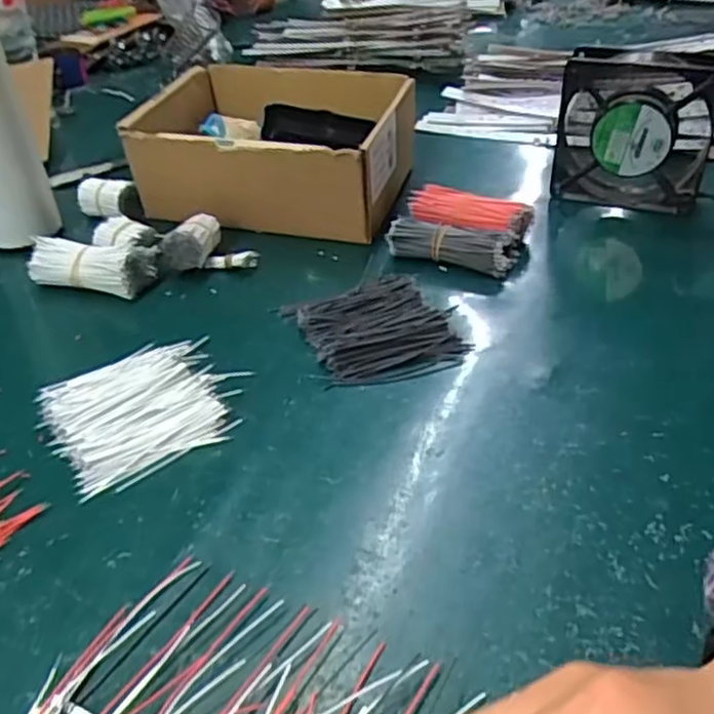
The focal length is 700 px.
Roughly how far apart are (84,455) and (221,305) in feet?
0.563

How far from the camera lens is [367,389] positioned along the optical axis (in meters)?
0.449

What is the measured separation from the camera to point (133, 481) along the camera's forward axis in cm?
39.5

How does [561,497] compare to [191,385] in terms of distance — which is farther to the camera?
[191,385]

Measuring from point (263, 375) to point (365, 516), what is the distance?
5.43 inches

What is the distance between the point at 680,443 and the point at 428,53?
753mm

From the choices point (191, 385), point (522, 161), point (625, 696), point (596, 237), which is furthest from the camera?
point (522, 161)

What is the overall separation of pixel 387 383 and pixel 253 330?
11.4 centimetres

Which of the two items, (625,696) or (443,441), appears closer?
(625,696)

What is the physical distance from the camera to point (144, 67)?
1.078m

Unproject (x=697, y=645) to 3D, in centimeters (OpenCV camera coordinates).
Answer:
(14.2, 12.1, 29.5)

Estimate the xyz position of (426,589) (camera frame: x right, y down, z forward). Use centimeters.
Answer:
(3.2, 10.9, 33.0)

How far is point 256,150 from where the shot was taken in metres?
0.563

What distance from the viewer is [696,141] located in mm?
665

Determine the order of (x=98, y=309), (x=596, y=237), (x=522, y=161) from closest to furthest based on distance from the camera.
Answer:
(x=98, y=309), (x=596, y=237), (x=522, y=161)

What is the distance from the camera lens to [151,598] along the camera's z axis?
333mm

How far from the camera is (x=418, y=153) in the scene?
73.6 cm

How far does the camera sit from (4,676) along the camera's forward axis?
307 mm

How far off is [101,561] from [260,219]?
0.349 meters

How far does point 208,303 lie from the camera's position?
0.540m

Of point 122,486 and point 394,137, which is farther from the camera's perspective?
point 394,137

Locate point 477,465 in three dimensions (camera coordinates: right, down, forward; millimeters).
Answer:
(66, 59, 387)
